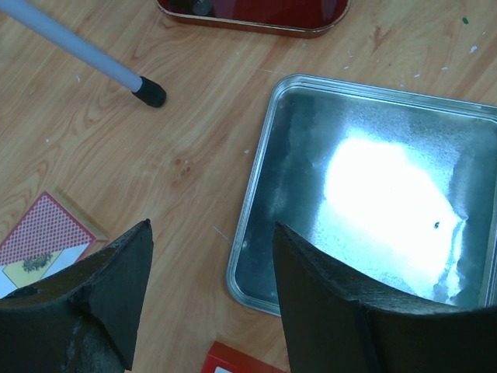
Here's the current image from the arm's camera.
[INFO] measured fingertip distance to the metal tray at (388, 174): 172 mm
